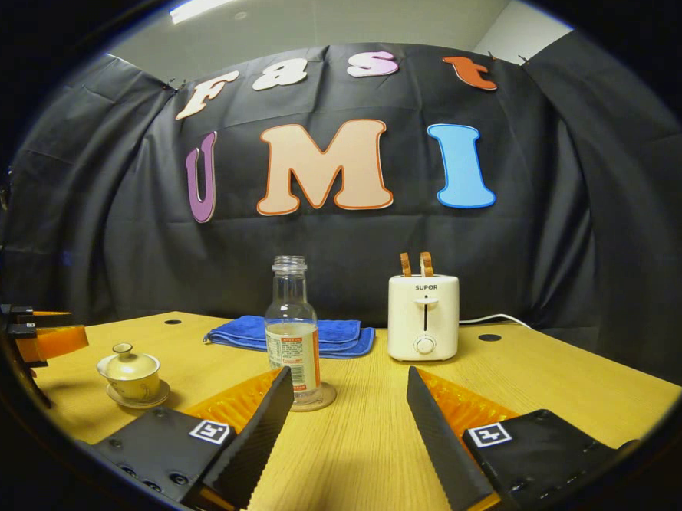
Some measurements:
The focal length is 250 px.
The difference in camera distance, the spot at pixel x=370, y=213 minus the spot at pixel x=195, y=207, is -10.1 cm.
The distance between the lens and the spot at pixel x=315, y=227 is 64.7 cm.
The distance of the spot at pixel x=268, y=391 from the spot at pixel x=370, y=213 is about 56.5 cm.
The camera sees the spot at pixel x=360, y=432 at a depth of 18.9 cm.
